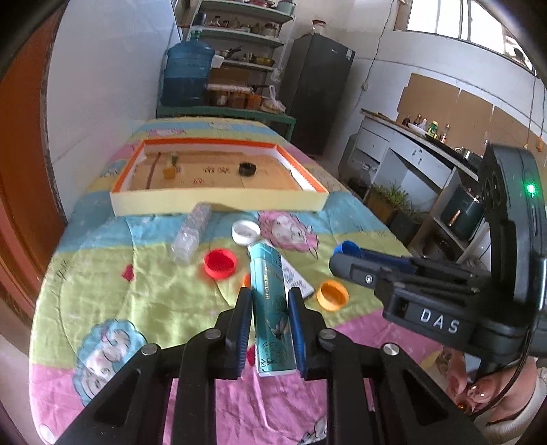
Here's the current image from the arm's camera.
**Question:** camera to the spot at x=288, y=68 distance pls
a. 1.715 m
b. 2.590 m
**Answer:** a. 1.715 m

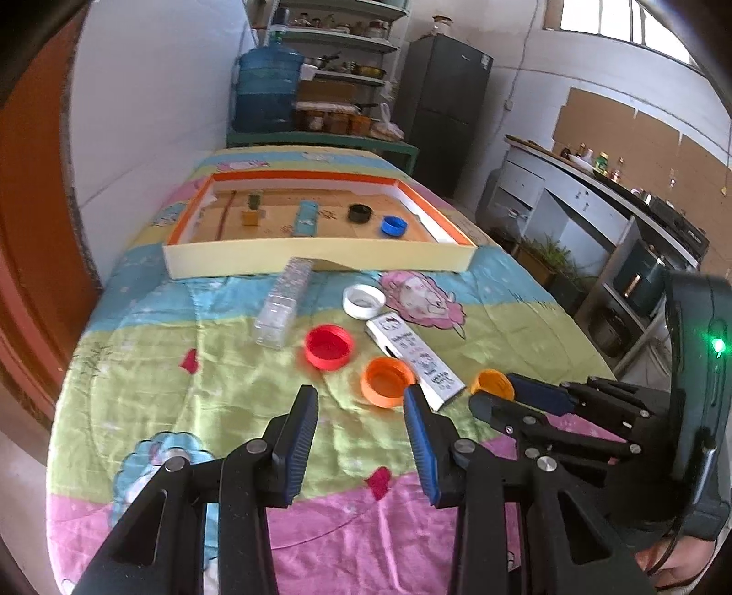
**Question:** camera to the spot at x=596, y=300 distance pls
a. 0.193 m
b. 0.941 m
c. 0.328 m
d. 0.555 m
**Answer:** b. 0.941 m

